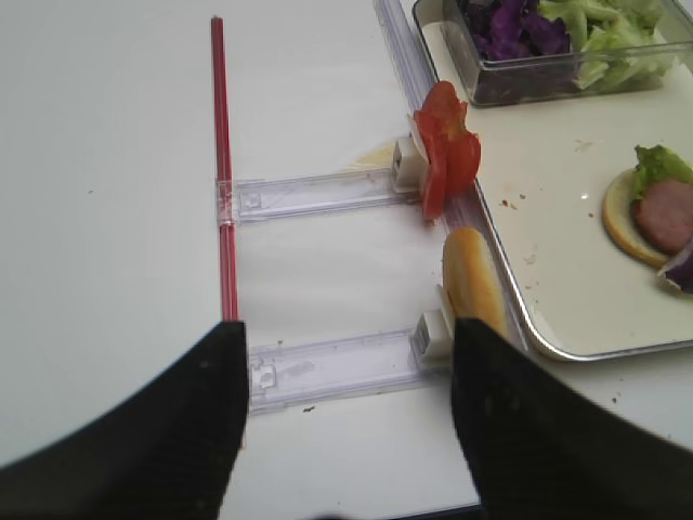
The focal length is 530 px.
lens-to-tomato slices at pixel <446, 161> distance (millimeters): 327
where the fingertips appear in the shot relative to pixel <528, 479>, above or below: above
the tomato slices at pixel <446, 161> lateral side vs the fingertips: right
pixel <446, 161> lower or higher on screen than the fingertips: higher
